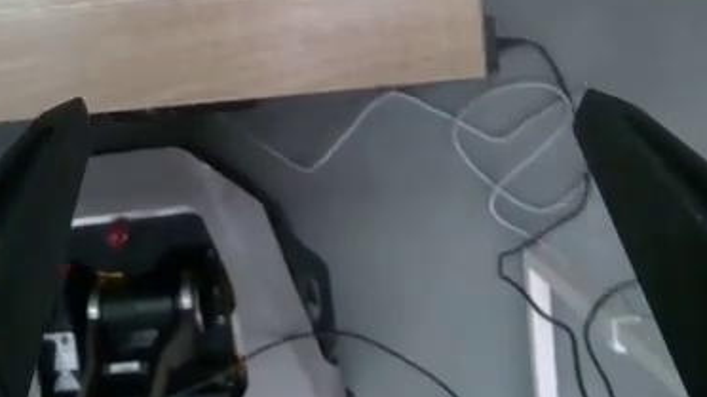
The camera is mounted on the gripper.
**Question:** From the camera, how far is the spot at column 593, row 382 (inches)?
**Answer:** 46 inches or so.

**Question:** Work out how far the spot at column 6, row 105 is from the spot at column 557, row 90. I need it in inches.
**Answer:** Looks like 36 inches.

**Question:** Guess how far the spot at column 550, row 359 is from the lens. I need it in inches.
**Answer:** Estimated at 45 inches.

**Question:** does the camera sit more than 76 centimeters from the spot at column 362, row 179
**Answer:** yes

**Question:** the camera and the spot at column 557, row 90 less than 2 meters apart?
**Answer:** yes

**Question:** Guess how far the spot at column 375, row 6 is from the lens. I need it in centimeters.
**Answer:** It's about 35 centimeters away.

